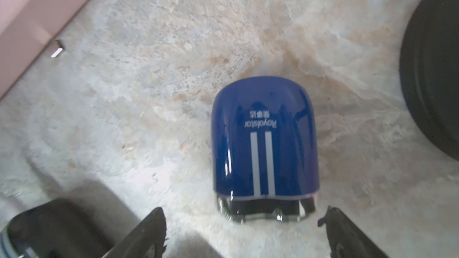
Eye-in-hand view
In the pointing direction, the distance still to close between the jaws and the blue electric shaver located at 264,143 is 1.3 cm.
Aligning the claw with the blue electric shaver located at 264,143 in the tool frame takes 0.9 cm to the right and 3.1 cm up.
